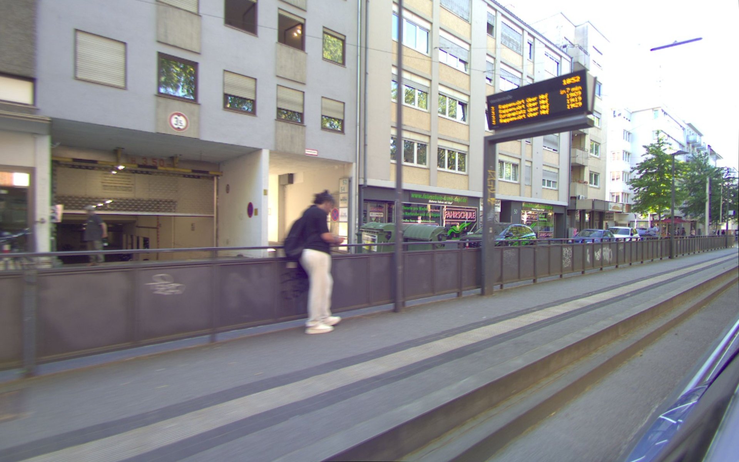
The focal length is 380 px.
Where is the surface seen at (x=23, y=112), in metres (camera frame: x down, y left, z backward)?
(-2.76, 8.62, -9.65)

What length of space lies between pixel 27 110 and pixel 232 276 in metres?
9.73

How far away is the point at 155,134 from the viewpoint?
12077 millimetres

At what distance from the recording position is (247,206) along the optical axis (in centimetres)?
1491

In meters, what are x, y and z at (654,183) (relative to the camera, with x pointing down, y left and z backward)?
(-3.65, -25.88, -34.06)

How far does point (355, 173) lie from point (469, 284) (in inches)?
417

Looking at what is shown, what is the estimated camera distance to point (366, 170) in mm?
16689

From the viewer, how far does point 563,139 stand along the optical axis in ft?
98.4

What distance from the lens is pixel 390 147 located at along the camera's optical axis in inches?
703

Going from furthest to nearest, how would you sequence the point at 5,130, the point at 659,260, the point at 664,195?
the point at 664,195, the point at 659,260, the point at 5,130

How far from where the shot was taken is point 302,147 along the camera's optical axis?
14.9 meters

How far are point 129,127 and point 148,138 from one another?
51.4 inches

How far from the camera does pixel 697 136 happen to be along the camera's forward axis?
2332 inches

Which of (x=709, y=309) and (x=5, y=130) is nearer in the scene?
(x=709, y=309)

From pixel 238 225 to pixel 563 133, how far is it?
26.2m

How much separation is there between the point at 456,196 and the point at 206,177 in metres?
13.1

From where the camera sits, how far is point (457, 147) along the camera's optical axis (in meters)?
21.4

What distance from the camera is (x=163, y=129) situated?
11748 mm

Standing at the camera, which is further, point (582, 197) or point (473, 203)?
point (582, 197)

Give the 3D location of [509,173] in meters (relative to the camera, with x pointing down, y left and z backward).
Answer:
(-3.39, -9.66, -25.40)

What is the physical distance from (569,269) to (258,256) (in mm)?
8422

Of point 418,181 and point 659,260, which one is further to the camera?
point 418,181

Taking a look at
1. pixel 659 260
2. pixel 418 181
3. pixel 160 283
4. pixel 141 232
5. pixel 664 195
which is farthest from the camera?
pixel 664 195
